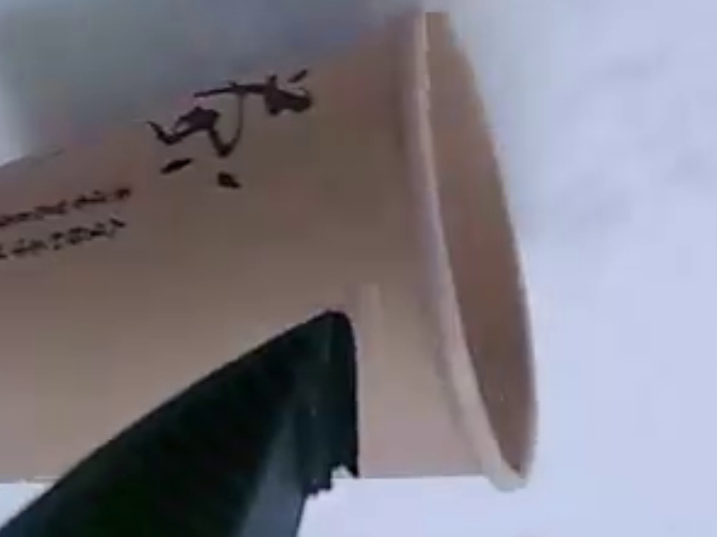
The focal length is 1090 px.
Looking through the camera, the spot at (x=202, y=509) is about 100 mm away.
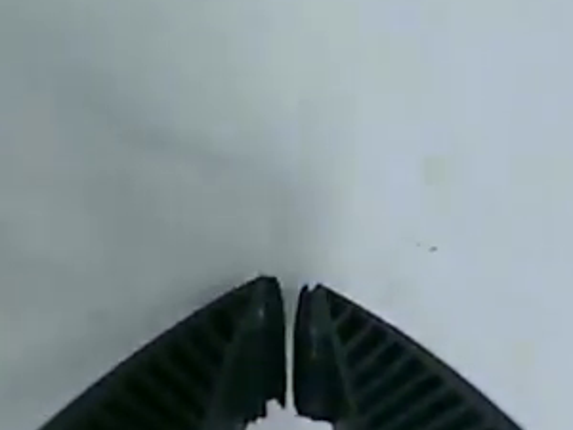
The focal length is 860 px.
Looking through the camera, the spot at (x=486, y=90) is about 140 mm away.
